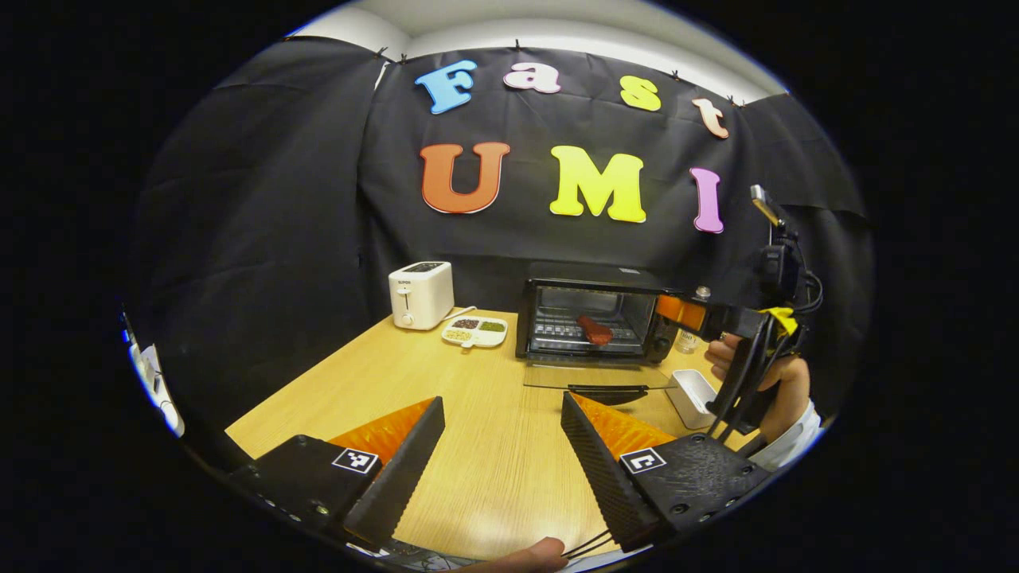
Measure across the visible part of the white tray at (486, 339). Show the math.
Real size ≈ 15.2 cm
Edges: (444, 329), (505, 334)
Size in pixels = sqrt((505 - 444)^2 + (334 - 329)^2) = 61 px
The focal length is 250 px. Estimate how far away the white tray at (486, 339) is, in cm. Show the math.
Depth = focal length * real size / size in pixels = 250 * 15.2 / 61 = 62.3 cm
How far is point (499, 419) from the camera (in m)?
0.346
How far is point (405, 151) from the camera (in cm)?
70.2
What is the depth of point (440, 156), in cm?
73.1
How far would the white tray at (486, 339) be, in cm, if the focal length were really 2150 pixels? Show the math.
Depth = focal length * real size / size in pixels = 2150 * 15.2 / 61 = 535.7 cm
